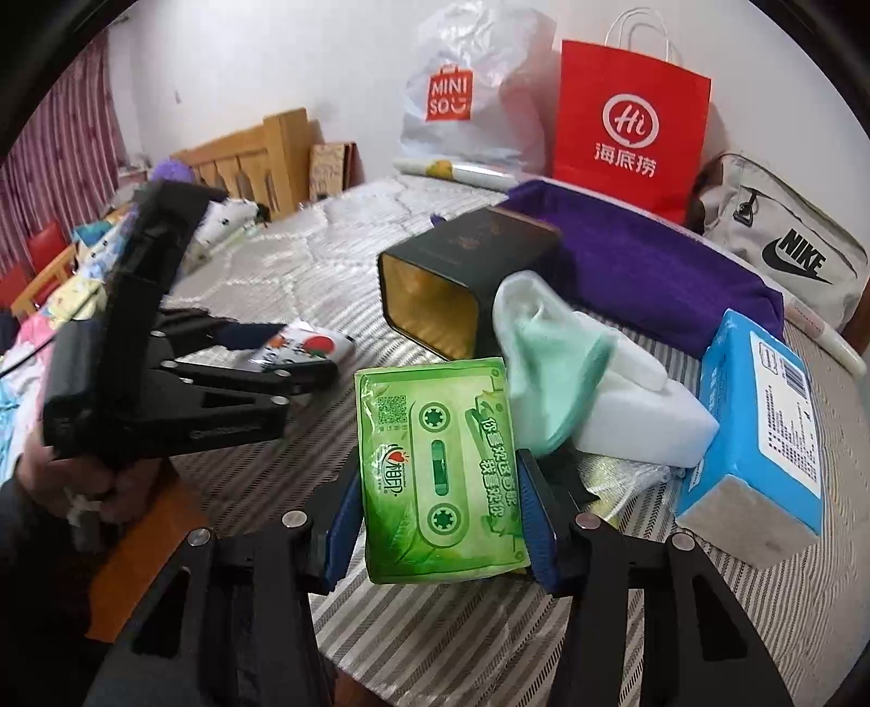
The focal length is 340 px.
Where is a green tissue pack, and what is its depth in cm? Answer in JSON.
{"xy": [441, 474], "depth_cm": 10.0}
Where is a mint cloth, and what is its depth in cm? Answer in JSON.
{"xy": [549, 376], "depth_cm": 12.0}
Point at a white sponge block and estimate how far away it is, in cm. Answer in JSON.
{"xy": [640, 414], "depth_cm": 12.9}
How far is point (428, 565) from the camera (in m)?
0.09
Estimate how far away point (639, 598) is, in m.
0.12
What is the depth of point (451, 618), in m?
0.12
